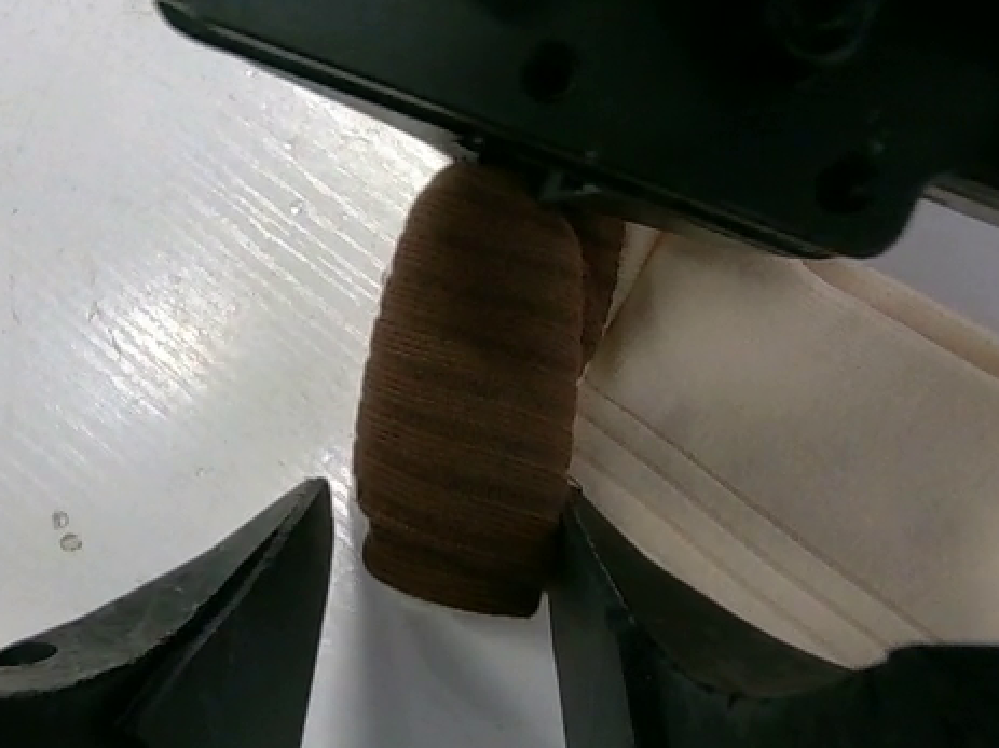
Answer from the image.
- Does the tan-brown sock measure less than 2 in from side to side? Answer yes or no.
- Yes
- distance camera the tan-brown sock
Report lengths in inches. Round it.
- 5 in
